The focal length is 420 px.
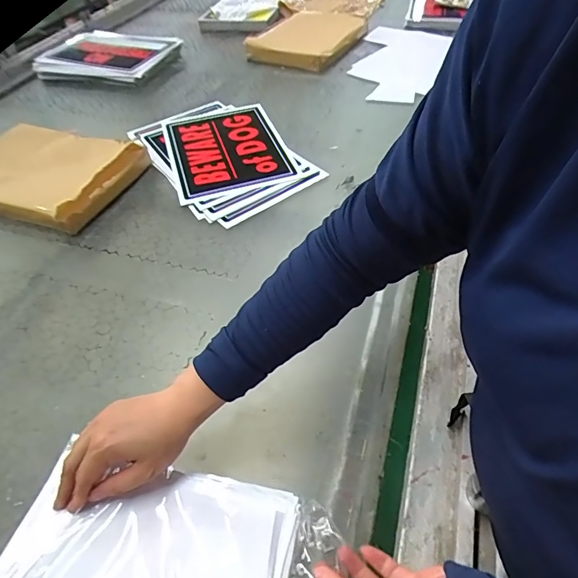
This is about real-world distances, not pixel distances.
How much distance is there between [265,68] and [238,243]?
76.5cm

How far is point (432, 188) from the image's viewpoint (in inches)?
11.62

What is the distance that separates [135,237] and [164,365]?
283 mm

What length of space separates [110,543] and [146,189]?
0.647m

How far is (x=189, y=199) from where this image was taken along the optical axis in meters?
0.809

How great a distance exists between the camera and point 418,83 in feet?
3.769

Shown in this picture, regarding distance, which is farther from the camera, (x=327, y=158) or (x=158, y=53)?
(x=158, y=53)

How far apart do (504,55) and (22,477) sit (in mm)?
598

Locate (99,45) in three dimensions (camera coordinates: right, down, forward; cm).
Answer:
(-60.3, -77.3, 134.0)

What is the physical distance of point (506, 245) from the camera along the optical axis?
22.6cm

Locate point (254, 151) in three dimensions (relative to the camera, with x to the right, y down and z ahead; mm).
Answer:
(-75, -300, 920)

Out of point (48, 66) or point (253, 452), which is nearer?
point (253, 452)

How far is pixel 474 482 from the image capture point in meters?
0.414

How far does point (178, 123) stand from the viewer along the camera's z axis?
1035 mm

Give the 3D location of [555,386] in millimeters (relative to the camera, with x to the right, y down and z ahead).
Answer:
(122, 44, 193)

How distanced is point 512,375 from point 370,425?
31.0 centimetres

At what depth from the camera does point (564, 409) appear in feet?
0.625

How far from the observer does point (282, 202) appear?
2.655 ft

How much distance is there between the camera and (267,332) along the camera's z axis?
1.351ft

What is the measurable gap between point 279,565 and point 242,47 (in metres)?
1.346

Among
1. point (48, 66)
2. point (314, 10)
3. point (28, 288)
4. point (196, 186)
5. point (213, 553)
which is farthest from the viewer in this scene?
point (314, 10)

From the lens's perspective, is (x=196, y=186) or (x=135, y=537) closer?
(x=135, y=537)

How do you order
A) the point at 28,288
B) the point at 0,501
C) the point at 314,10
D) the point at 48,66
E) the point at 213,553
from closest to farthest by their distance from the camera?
the point at 213,553 < the point at 0,501 < the point at 28,288 < the point at 48,66 < the point at 314,10
